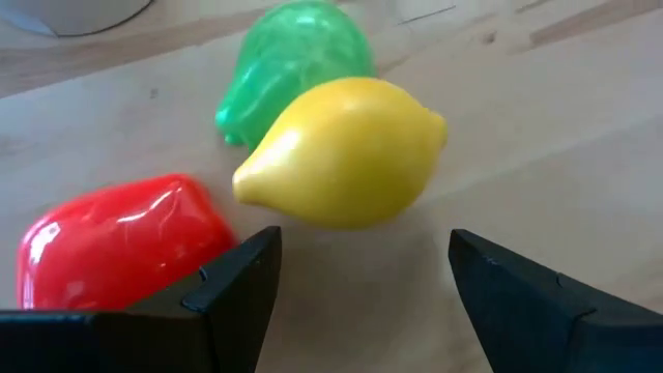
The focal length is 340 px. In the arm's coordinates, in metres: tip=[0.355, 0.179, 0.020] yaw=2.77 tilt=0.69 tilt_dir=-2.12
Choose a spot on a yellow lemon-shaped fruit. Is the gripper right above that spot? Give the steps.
Yellow lemon-shaped fruit: pixel (342, 150)
Where the gripper would land: (360, 251)
Error right in the image ≈ -0.013 m
Error up in the image ≈ 0.017 m
Image right, in the arm's axes = (cos(yaw), sin(yaw)) = (cos(2.77), sin(2.77)) = (-0.932, 0.363)
Image up, in the arm's axes = (-sin(yaw), cos(yaw)) = (-0.363, -0.932)
Move = error right × image right + error up × image up = -0.013 × (-0.932, 0.363) + 0.017 × (-0.363, -0.932) = (0.006, -0.021) m
New position = tip + move = (0.355, 0.179) + (0.006, -0.021) = (0.361, 0.158) m
Distance to move = √(0.006² + (-0.021)²) = 0.022 m
Lined up (within 0.02 m)? 0.022 ≥ 0.02, so no
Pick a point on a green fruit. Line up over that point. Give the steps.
Green fruit: pixel (295, 62)
Where the gripper would land: (360, 251)
Error right in the image ≈ -0.025 m
Error up in the image ≈ 0.057 m
Image right, in the arm's axes = (cos(yaw), sin(yaw)) = (cos(2.77), sin(2.77)) = (-0.932, 0.363)
Image up, in the arm's axes = (-sin(yaw), cos(yaw)) = (-0.363, -0.932)
Move = error right × image right + error up × image up = -0.025 × (-0.932, 0.363) + 0.057 × (-0.363, -0.932) = (0.003, -0.062) m
New position = tip + move = (0.355, 0.179) + (0.003, -0.062) = (0.358, 0.117) m
Distance to move = √(0.003² + (-0.062)²) = 0.062 m
Lined up before moving (within 0.02 m)? 0.062 ≥ 0.02, so no
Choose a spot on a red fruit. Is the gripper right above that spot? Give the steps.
Red fruit: pixel (118, 238)
Where the gripper would land: (360, 251)
Error right in the image ≈ -0.071 m
Error up in the image ≈ -0.001 m
Image right, in the arm's axes = (cos(yaw), sin(yaw)) = (cos(2.77), sin(2.77)) = (-0.932, 0.363)
Image up, in the arm's axes = (-sin(yaw), cos(yaw)) = (-0.363, -0.932)
Move = error right × image right + error up × image up = -0.071 × (-0.932, 0.363) + (-0.001) × (-0.363, -0.932) = (0.067, -0.025) m
New position = tip + move = (0.355, 0.179) + (0.067, -0.025) = (0.422, 0.154) m
Distance to move = √(0.067² + (-0.025)²) = 0.072 m
Lined up (within 0.02 m)? 0.072 ≥ 0.02, so no
